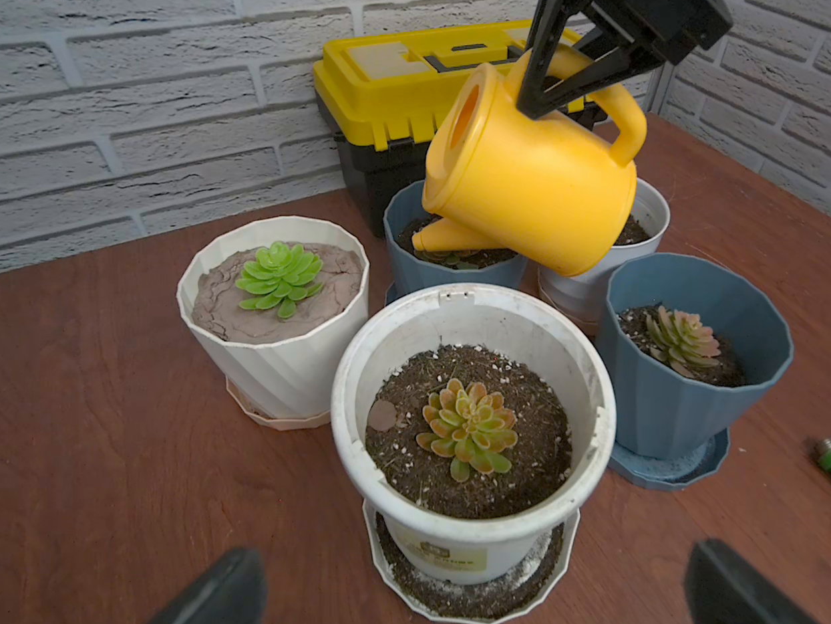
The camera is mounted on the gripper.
Q1. How much should the hand move in the plane at right angles to the fingers to point right at the handle near (624, 152)? Use a full sentence.
A1. Lining the jaws up with the handle near (624, 152) requires a translation of 9.4cm to the right and 3.8cm up.

Q2. How far to the left or right of where the gripper is pointing is the succulent near (469, 419)? Use a full sentence.
A2. Laterally, the succulent near (469, 419) lies away from the gripper tips by 0.6cm to the left.

Q3. Work out how much the end effector should move sideways and vertically to point at the yellow watering can. Use a full sentence.
A3. The gripper is lined up with the yellow watering can once it moves 3.3cm to the right and 2.0cm up.

Q4. Along the approach direction, how far is the succulent near (469, 419) past the fingertips? Use a full sentence.
A4. Looking down the gripper's axis, the fingertips are behind the succulent near (469, 419) by 15.5cm.

